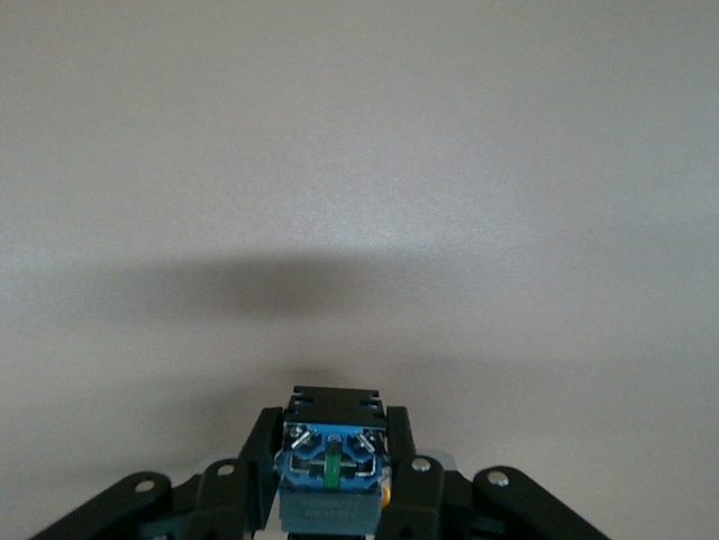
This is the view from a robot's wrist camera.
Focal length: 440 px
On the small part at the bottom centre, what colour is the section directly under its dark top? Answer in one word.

Blue

Which one is deeper in the image, the surface at (106, 464) or the surface at (475, 493)?

The surface at (106, 464) lies farther out.

Tell me: the surface at (180, 441) or the point @ (333, 468), which is nearer the camera?

The point @ (333, 468) is nearer the lens.

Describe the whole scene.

A black gripper at the bottom of the picture has a small block-shaped part between its two sides, with a dark top, a blue middle with a green strip, and a greyish lower section. Behind it is a plain, pale grey surface with soft shadows and a faint bright patch. Nothing else is lying on the surface.

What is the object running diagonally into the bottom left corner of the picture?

It is a black jointed arm that appears to be part of the gripper.

